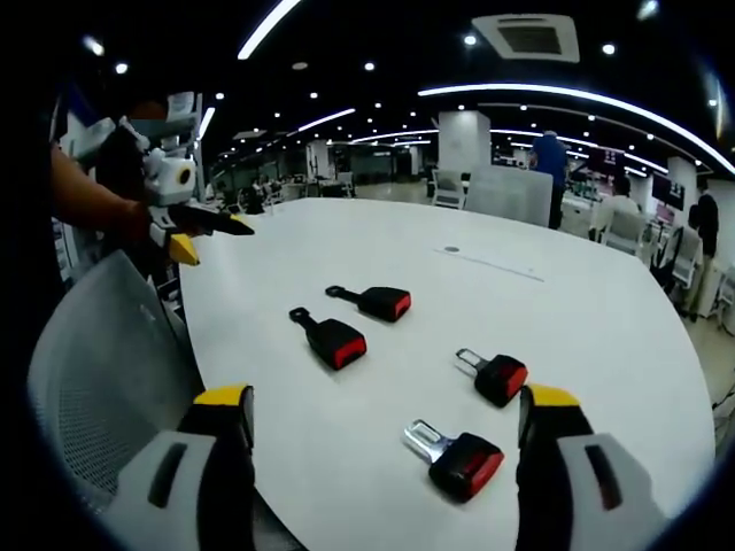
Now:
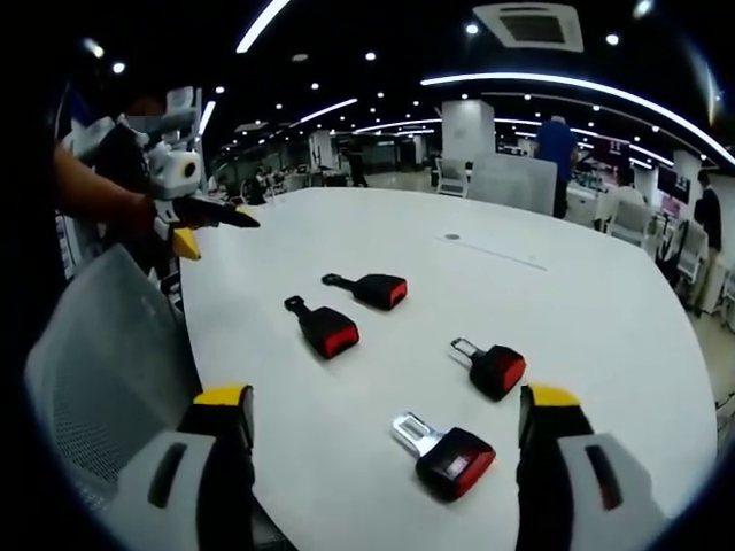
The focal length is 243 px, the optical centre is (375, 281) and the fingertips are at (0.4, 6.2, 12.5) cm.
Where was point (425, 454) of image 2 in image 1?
[437, 458]
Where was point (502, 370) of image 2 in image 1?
[505, 378]
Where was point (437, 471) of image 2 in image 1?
[451, 474]
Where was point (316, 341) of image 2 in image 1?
[324, 352]
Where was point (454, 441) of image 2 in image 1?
[464, 445]
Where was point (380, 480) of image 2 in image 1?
[394, 485]
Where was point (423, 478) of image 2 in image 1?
[436, 481]
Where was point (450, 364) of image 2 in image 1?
[455, 373]
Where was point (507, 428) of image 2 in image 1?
[509, 431]
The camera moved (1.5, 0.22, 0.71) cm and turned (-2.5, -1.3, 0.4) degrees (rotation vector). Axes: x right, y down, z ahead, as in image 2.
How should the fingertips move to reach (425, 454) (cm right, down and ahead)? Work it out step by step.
In image 1: (437, 458)
Lens distortion: too large to triangulate
Depth ≈ 14.0 cm
Right of the camera ≈ 3.6 cm
Down from the camera ≈ 12.4 cm
Offset = (right, down, depth) − fingertips = (3.6, 12.4, 14.0) − (0.4, 6.2, 12.5) = (3.2, 6.2, 1.5) cm
Would the fingertips close on that exact spot? no
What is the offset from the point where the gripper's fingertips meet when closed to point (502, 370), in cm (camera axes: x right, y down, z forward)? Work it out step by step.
In image 1: (505, 378)
Lens distortion: too large to triangulate
Depth ≈ 19.1 cm
Right of the camera ≈ 11.7 cm
Down from the camera ≈ 8.2 cm
Offset = (right, down, depth) − fingertips = (11.7, 8.2, 19.1) − (0.4, 6.2, 12.5) = (11.3, 2.0, 6.6) cm
Would the fingertips close on that exact spot? no
